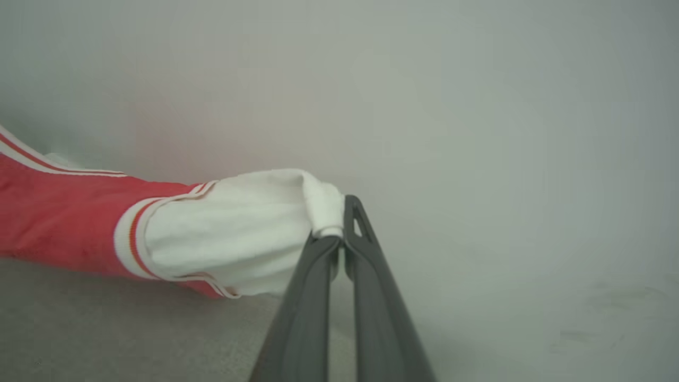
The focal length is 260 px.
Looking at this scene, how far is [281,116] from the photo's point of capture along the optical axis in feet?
1.008

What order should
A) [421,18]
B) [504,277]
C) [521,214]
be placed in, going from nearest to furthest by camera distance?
[421,18] < [521,214] < [504,277]

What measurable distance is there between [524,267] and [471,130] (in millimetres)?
204

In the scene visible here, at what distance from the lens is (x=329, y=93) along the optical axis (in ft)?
0.924

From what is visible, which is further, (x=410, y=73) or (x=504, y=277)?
(x=504, y=277)

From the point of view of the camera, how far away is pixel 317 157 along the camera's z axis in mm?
322

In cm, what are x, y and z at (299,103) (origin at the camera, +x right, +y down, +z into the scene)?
(-4.4, -9.7, 29.4)

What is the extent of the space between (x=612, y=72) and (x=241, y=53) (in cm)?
36.1

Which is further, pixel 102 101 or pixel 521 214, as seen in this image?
pixel 102 101

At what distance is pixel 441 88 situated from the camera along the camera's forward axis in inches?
10.02

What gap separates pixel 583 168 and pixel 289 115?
32.2cm

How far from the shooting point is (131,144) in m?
0.385

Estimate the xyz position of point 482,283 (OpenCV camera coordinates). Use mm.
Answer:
(203, 133, 357)

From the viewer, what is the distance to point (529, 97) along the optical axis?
0.790ft

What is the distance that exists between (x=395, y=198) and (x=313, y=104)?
0.495ft

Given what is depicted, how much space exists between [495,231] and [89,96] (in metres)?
0.589

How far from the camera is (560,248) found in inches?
12.08

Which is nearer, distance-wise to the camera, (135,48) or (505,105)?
(505,105)

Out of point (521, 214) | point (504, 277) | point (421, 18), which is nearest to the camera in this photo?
point (421, 18)

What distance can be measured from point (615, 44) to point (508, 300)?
32.4 cm

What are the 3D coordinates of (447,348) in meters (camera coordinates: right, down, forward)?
(0.190, 0.278, 0.439)

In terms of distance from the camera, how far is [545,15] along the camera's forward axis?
0.209 m

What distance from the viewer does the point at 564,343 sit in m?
0.378
